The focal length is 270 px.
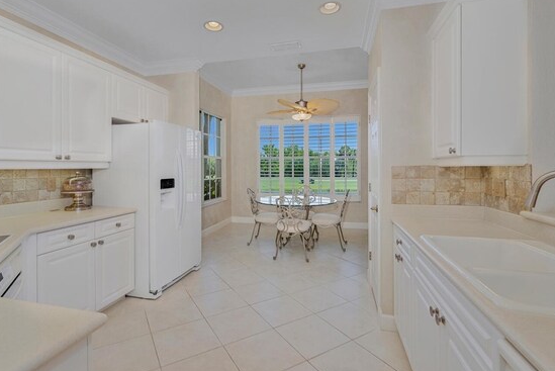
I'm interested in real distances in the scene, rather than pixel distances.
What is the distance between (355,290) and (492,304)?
87.8 inches

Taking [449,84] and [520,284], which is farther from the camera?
[449,84]

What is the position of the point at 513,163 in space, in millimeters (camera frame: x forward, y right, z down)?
(1728, 1407, -132)

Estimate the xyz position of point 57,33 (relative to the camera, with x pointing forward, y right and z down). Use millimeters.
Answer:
(2525, -2124, -1457)

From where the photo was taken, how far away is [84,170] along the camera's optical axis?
2.84 meters

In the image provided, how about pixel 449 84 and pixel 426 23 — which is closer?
pixel 449 84

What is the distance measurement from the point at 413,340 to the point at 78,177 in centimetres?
300

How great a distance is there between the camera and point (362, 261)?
3.86m

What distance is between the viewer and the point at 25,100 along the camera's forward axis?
6.47 feet

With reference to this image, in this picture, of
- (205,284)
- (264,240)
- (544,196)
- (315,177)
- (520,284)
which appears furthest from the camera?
(315,177)

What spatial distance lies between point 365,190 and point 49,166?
5169 mm

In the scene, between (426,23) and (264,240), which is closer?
(426,23)

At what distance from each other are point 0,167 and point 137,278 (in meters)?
1.46

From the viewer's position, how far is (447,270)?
1.12 m

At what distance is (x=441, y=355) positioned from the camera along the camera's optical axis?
3.92 feet

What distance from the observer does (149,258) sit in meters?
2.68

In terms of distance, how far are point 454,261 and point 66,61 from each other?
3.10 meters

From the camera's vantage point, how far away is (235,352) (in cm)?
193

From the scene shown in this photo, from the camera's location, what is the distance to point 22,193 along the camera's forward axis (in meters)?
2.24

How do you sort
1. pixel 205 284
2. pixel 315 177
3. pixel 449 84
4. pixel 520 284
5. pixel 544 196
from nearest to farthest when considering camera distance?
pixel 520 284
pixel 544 196
pixel 449 84
pixel 205 284
pixel 315 177

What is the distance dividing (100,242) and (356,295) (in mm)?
2466

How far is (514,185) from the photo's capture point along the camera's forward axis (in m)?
1.81

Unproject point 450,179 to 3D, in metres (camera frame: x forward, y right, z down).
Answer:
(2.20, 1.33, -0.05)
